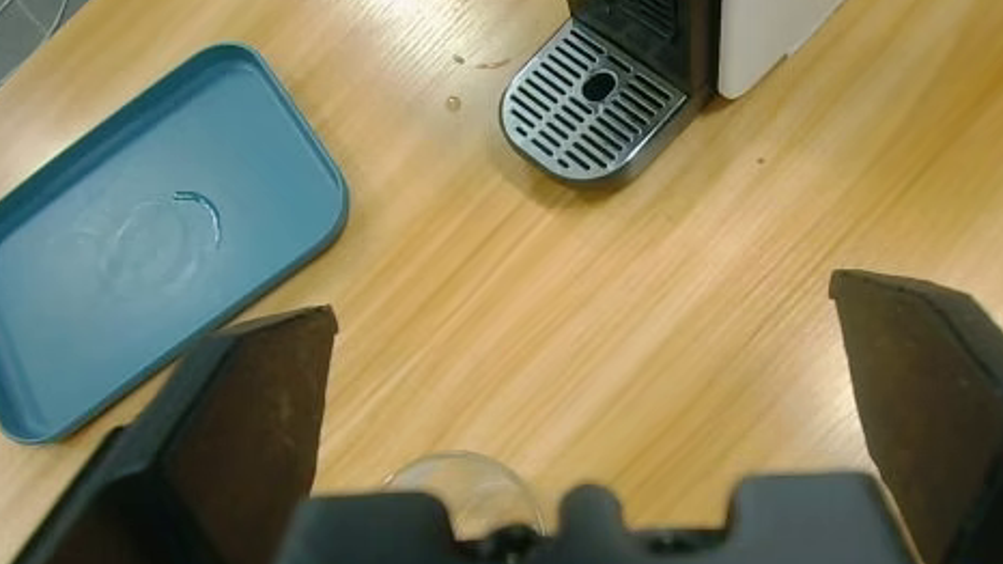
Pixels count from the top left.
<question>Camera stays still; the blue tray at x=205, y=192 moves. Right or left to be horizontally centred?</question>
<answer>right</answer>
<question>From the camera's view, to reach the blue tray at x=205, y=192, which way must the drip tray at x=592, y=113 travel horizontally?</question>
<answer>left</answer>
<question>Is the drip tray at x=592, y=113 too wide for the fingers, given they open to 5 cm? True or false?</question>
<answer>True.</answer>
